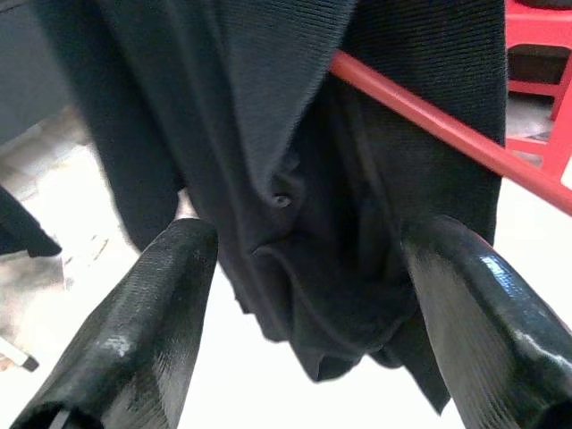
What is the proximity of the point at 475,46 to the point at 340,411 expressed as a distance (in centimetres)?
77.7

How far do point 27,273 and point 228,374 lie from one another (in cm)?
67.6

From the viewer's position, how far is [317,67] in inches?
3.91

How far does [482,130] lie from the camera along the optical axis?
0.361 feet

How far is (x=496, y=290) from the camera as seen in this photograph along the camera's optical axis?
0.062 meters

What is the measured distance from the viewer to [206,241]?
0.085 meters

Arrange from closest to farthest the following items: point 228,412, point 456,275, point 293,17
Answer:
point 456,275 < point 293,17 < point 228,412

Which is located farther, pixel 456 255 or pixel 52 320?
pixel 52 320

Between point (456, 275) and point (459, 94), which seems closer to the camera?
point (456, 275)

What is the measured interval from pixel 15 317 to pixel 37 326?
0.077 metres

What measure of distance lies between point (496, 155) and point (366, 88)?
4.3 centimetres

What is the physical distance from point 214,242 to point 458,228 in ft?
0.190

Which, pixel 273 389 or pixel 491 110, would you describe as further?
pixel 273 389

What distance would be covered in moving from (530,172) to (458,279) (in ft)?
0.192

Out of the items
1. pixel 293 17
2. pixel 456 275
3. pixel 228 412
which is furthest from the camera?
pixel 228 412

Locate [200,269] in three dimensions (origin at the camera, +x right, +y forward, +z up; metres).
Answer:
(-0.019, 0.078, -0.012)

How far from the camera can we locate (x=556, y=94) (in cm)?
100.9

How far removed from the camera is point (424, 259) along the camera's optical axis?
8.6cm

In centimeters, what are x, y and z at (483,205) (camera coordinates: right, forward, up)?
(6.7, 12.3, 0.3)

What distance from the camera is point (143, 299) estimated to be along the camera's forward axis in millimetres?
62

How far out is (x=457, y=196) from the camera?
12.3cm

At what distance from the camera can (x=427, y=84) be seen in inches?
4.13

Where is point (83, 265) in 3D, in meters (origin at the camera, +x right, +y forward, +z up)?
(-0.578, 1.018, -0.149)
